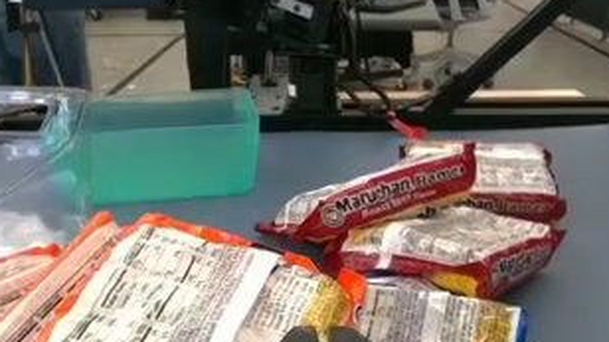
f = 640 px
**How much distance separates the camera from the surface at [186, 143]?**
The depth is 54.6 cm.

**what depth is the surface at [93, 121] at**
56.1 cm.

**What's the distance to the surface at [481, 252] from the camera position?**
Around 38.0 cm.

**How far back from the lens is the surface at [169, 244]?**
The depth is 24.7 cm.

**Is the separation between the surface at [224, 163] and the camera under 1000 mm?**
yes

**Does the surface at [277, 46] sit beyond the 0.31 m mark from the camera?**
yes

